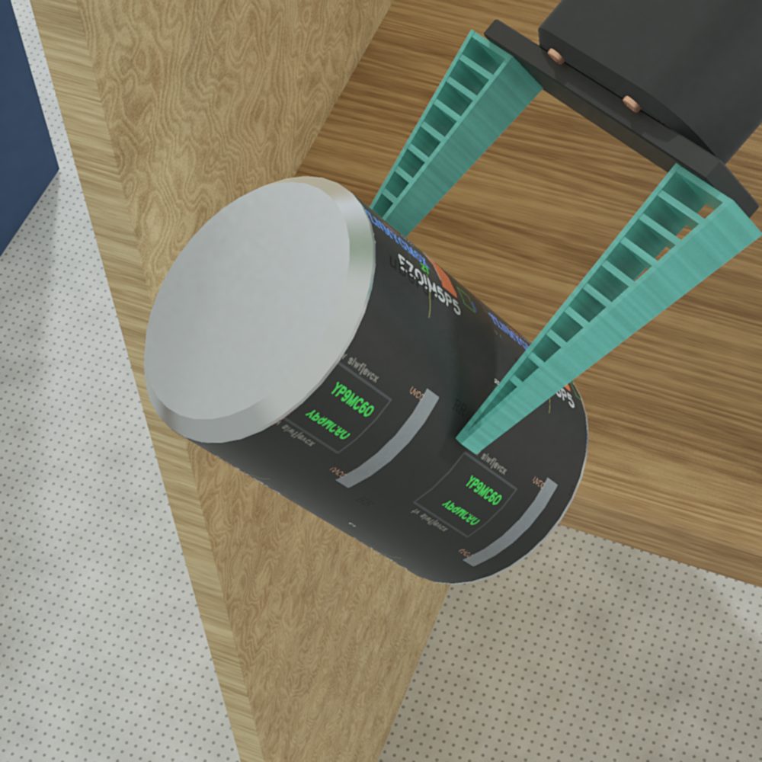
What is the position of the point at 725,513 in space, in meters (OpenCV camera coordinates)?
(0.152, 0.058, 0.715)

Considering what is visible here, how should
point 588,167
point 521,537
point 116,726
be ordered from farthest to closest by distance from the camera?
1. point 116,726
2. point 588,167
3. point 521,537

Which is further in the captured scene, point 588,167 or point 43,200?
point 43,200

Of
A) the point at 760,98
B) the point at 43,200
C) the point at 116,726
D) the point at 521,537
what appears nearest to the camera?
the point at 760,98

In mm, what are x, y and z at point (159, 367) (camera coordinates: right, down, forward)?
(-56, -3, 410)

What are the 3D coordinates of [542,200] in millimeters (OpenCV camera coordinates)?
(82, -92, 826)

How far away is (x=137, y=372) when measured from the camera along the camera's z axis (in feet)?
2.504

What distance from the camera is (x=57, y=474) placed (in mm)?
1742

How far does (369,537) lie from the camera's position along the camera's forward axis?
0.436m

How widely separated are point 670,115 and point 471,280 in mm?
398

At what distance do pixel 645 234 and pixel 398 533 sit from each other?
0.102 meters

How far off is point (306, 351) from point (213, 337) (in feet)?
0.110

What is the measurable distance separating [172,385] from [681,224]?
0.134 metres

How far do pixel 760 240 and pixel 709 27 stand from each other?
42.0 centimetres

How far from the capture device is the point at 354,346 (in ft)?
1.245

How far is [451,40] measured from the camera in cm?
89.6

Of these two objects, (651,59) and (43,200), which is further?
(43,200)

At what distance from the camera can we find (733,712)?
155.5 cm

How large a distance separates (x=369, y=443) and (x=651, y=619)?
1.268m

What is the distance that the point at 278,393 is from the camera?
38.0 centimetres

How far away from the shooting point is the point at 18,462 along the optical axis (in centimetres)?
175.3

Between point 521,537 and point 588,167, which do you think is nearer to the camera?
point 521,537

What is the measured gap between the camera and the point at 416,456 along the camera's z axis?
40.6cm
